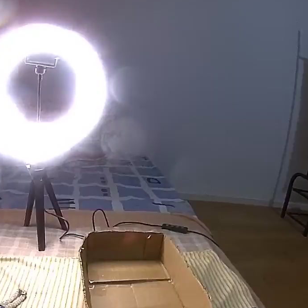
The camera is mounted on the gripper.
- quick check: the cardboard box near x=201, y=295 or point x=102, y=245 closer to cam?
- the cardboard box near x=201, y=295
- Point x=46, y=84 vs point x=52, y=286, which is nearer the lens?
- point x=52, y=286
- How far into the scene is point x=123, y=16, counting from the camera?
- 68.1 inches
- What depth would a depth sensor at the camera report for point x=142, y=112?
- 74.0 inches
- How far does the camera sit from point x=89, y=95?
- 21.7 inches
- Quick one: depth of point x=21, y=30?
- 18.2 inches
